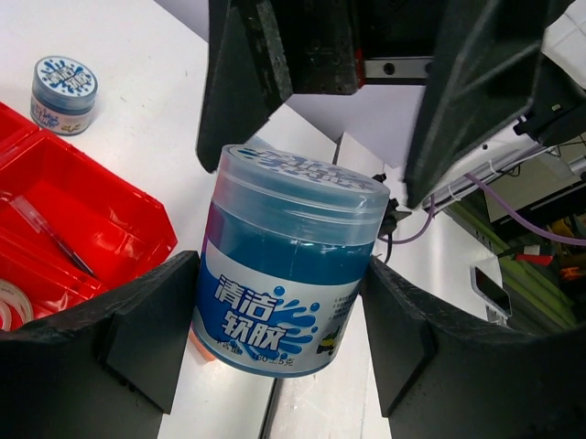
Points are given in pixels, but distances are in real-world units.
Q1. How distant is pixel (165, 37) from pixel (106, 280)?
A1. approx 0.475 metres

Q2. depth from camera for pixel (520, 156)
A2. 0.750 metres or so.

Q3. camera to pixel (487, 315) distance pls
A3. The camera is 0.854 metres from pixel (487, 315).

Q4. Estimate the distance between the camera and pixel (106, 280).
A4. 0.401 metres, roughly.

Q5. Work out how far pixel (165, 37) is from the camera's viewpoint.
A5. About 0.652 metres.

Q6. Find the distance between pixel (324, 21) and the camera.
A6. Close to 0.168 metres.

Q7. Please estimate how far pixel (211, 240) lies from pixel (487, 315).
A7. It comes to 0.908 metres.

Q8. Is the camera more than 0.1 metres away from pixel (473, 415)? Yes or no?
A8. No.

